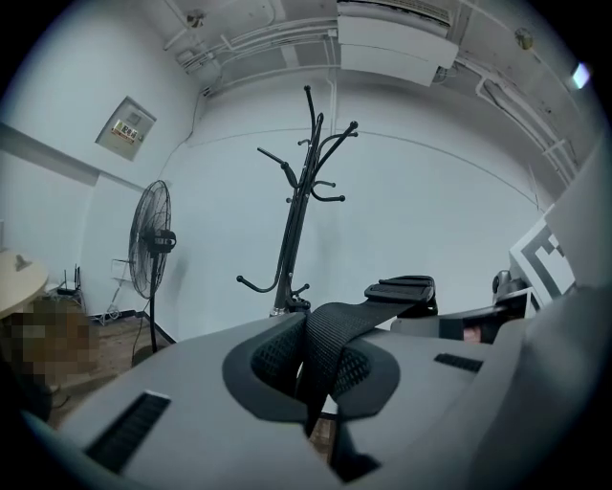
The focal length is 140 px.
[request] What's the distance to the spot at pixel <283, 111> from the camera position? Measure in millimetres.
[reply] 1165 millimetres
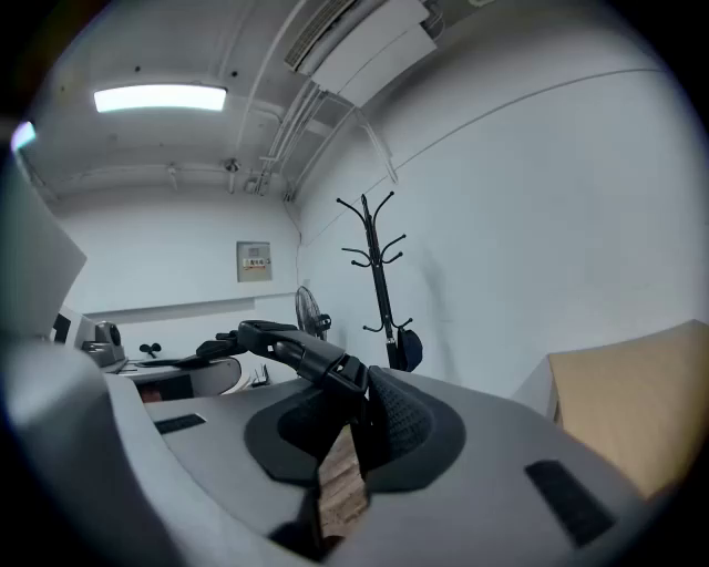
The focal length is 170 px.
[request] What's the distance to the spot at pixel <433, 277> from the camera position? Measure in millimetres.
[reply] 1090 millimetres
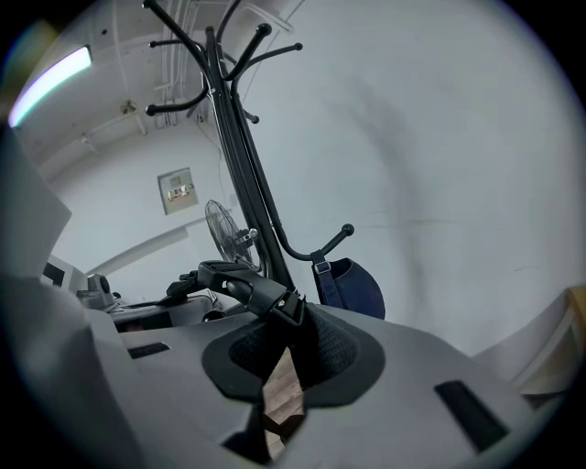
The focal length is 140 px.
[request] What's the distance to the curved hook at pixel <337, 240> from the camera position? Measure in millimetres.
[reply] 230 millimetres
